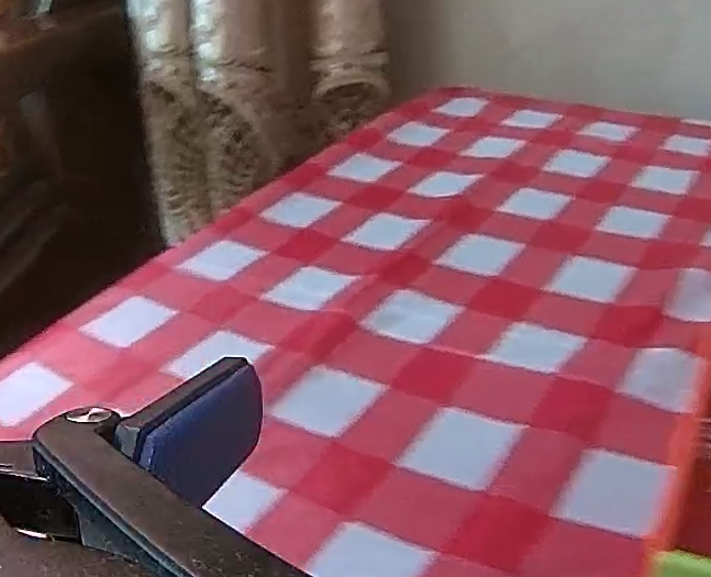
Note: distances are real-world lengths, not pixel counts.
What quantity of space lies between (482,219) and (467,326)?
101mm

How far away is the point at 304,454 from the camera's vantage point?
28.4 cm

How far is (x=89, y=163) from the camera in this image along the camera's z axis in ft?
2.37

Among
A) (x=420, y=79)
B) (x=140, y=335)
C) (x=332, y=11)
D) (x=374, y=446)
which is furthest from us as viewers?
(x=420, y=79)

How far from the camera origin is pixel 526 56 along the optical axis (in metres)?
0.63

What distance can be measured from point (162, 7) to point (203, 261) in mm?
290

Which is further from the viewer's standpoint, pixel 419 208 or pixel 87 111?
pixel 87 111

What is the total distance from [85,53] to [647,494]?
601 millimetres

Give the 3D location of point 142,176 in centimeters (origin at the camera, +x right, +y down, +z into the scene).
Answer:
(-20.3, -9.9, 75.2)

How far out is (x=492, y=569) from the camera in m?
0.23

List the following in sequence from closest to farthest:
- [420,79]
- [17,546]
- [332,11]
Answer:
[17,546] < [332,11] < [420,79]

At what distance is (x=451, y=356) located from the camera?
1.070ft

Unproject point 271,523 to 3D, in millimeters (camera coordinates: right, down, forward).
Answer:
(-29, 76, 257)

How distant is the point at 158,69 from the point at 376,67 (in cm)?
18.0

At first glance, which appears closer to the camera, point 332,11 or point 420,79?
point 332,11

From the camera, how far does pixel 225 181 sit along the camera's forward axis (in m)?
0.65

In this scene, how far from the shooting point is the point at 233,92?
61.6cm

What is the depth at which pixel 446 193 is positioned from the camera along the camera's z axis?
0.46 m

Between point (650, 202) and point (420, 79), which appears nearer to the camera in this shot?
point (650, 202)

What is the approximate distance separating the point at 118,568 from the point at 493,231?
1.186 ft

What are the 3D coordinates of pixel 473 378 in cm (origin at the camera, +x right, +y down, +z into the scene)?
(4.4, 3.5, 31.1)

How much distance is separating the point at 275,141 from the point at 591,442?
0.43 meters

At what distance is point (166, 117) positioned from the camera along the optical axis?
0.66m
